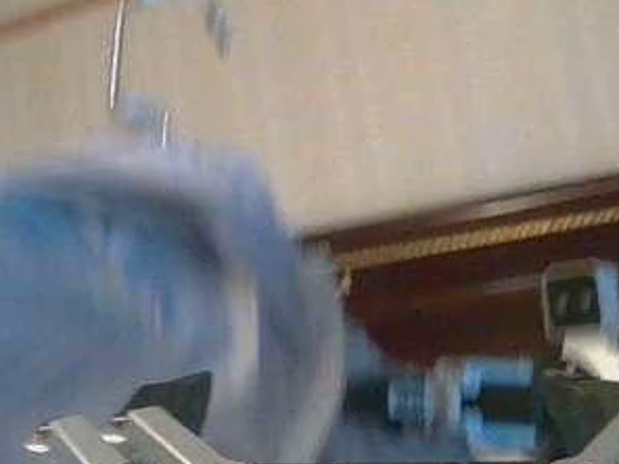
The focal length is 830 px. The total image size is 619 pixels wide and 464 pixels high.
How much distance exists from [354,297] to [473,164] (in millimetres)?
423

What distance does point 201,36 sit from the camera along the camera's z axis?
7.238 feet

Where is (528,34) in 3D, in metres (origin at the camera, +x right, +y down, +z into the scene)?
(0.500, -0.452, 1.853)

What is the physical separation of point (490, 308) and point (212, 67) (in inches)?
38.07

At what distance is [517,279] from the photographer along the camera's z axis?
1.812m

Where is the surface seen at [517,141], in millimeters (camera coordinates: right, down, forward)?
(476, -209, 1864)

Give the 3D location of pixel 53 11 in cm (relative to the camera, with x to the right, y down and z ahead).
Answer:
(-74.9, -64.8, 241.3)

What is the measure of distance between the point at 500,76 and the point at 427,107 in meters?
0.186

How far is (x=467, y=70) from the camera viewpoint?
1.910 meters

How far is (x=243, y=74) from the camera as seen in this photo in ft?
7.066

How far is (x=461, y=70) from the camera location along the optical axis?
1.917 m

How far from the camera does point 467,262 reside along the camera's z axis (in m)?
1.856

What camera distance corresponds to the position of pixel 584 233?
5.746ft

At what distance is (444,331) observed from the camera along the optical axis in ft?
6.164

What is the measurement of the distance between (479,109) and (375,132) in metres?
0.261

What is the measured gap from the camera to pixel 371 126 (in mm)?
2008
